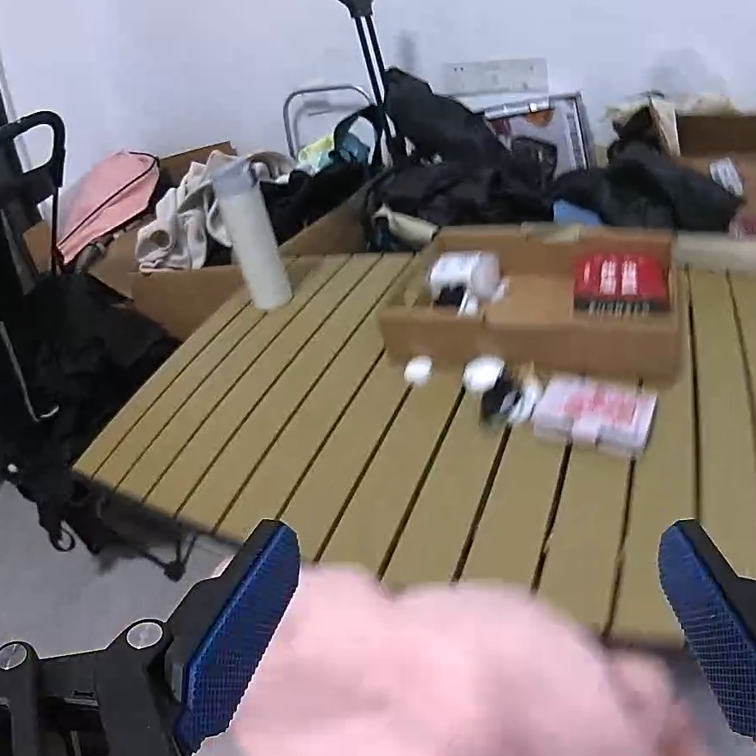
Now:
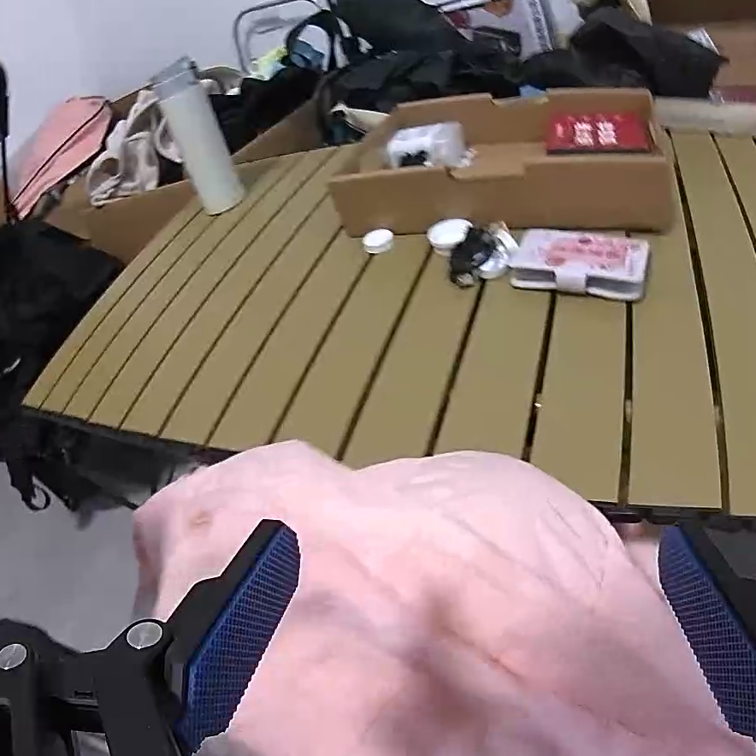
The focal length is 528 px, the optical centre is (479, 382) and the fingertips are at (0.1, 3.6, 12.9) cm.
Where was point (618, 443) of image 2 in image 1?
[611, 579]
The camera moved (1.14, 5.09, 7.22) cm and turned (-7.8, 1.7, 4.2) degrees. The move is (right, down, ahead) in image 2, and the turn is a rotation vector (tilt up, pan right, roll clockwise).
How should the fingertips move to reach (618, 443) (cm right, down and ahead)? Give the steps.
Same point in image 1: (611, 579)
Lens distortion: too large to triangulate
Depth by eye ~ 30.2 cm
Right of the camera ~ 8.2 cm
Down from the camera ~ 3.6 cm
From the fingertips = (right, down, depth) - fingertips = (8.2, 3.6, 30.2) - (0.1, 3.6, 12.9) = (8.1, 0.0, 17.3) cm
Between the fingers? no
